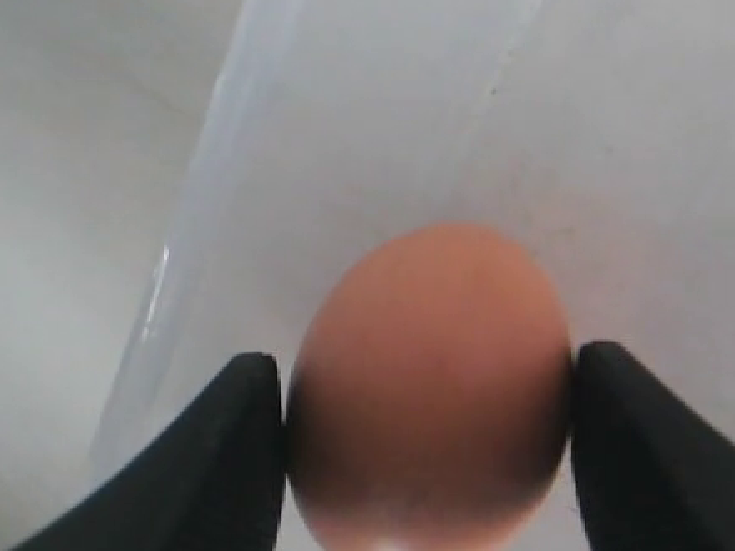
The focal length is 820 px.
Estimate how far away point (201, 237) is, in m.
0.19
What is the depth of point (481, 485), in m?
0.10
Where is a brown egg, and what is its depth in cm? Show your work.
Location: (430, 396)
Edge pixels: (289, 405), (567, 405)
Apparent size = 567 - 289 = 278 px
Actual size ≈ 3.8 cm
Depth = focal length × actual size / apparent size = 820 × 3.8 / 278 = 11.2 cm
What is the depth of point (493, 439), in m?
0.10
